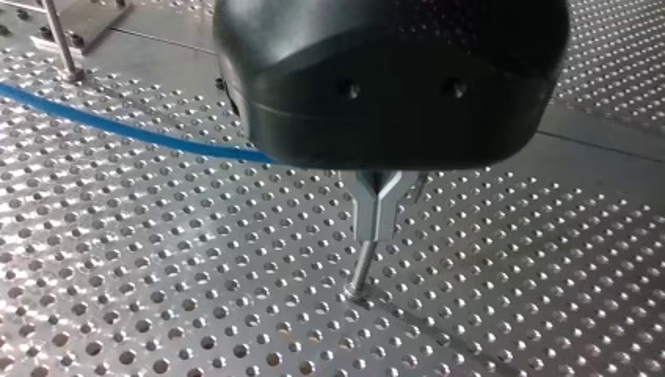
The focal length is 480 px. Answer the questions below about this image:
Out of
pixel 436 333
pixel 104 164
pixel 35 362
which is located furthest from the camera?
pixel 104 164

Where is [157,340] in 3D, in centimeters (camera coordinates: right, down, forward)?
(-10.6, 8.3, 28.3)

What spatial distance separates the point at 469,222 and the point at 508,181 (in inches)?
2.59

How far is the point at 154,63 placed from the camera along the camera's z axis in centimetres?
45.0

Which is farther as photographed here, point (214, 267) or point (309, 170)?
point (309, 170)

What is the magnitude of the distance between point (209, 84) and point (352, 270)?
0.230 m

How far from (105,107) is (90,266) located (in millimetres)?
157

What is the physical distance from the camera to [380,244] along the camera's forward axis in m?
0.348

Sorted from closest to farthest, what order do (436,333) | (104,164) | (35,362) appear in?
(35,362) < (436,333) < (104,164)

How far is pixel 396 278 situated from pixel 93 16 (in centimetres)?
39.8

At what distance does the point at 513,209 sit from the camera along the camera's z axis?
1.283ft

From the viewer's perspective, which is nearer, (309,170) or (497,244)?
(497,244)

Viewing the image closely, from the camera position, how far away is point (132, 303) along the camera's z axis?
296mm

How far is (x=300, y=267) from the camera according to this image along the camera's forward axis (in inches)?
12.88

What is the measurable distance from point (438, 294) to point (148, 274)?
19.3cm

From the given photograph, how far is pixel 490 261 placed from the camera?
352 millimetres

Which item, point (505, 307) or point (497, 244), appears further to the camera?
point (497, 244)

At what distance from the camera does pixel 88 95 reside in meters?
0.411

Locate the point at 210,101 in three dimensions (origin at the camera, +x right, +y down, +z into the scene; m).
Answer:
(-0.112, -0.087, 0.427)

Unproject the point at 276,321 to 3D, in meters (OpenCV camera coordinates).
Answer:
(-0.037, 0.077, 0.300)

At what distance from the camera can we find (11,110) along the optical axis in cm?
38.9

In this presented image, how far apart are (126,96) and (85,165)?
8.5 cm

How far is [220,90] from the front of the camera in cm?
43.8
